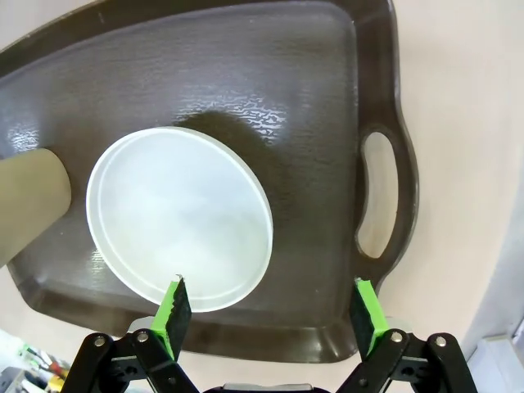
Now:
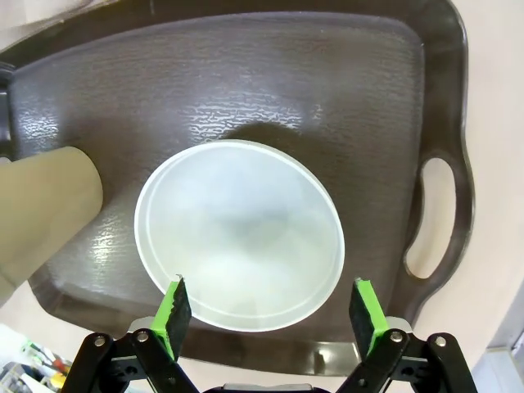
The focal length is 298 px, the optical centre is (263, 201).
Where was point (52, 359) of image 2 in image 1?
[49, 363]
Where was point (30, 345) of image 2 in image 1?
[27, 349]
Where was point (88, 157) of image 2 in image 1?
[56, 157]
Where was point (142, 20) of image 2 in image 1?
[95, 29]
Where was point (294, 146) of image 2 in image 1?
[232, 131]
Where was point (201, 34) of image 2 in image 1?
[145, 37]
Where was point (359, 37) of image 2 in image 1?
[286, 22]
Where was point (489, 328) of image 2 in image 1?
[465, 313]
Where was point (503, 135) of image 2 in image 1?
[454, 106]
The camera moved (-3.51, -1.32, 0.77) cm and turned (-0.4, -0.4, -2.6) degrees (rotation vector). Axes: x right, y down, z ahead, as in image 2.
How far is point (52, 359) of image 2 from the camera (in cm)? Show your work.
Match in image 1: (49, 363)
Lens distortion: too large to triangulate
Depth ≈ 61.1 cm
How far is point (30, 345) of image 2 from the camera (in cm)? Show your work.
Match in image 1: (27, 349)
Lens distortion: too large to triangulate
Depth ≈ 57.8 cm
